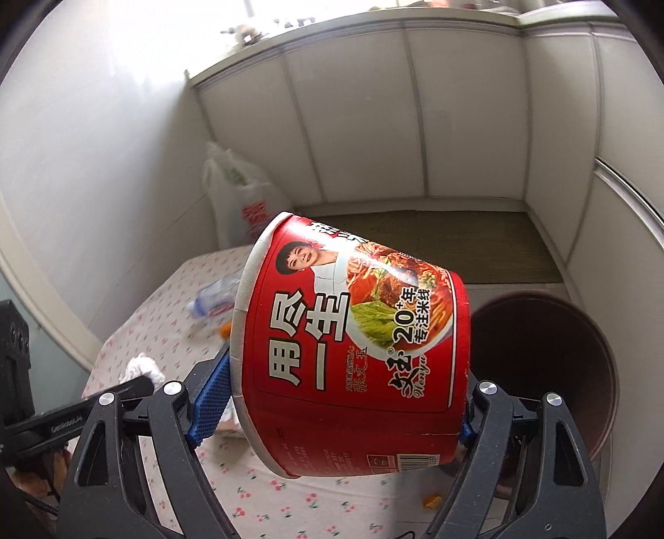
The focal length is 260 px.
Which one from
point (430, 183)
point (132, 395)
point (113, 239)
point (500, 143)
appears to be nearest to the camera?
point (132, 395)

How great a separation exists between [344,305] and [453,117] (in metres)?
0.839

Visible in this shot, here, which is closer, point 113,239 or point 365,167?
point 113,239

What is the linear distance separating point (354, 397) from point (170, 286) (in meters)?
0.603

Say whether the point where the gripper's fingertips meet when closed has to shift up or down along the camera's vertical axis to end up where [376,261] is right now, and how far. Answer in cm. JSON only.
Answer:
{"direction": "up", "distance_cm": 4.0}

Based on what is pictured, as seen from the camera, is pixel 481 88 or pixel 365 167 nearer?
pixel 481 88

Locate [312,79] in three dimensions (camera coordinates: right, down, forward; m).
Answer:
(-0.063, -0.621, 0.659)

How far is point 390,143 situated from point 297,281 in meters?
0.831

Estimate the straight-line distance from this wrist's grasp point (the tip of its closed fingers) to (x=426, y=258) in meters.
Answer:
0.700

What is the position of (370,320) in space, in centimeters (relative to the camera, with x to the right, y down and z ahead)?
(1.2, 1.5, 7.9)

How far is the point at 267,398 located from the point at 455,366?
0.063 m

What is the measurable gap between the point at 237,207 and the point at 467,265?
783 mm

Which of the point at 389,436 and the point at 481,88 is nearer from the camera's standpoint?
the point at 389,436

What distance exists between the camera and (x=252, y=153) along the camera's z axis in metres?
0.893

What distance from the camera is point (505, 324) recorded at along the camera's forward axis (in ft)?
0.939

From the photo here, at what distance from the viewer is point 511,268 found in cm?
64.1

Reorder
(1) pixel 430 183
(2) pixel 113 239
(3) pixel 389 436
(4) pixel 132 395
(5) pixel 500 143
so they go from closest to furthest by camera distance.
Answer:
(3) pixel 389 436, (4) pixel 132 395, (2) pixel 113 239, (5) pixel 500 143, (1) pixel 430 183

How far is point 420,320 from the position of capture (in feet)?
0.254

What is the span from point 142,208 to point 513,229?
4.131 ft

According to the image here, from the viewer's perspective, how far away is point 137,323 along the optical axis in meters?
0.456

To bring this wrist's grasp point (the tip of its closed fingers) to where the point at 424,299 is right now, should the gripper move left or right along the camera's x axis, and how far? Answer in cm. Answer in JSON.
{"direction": "right", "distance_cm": 3.0}

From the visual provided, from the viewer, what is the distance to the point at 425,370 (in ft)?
0.234

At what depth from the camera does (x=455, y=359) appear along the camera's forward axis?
0.072m

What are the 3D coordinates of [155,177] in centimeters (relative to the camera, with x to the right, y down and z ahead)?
(-57.6, -30.8, 65.1)

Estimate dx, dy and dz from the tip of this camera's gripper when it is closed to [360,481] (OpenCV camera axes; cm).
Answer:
(2.7, 17.1, 6.0)

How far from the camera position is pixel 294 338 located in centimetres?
8.0

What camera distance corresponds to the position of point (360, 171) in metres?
0.868
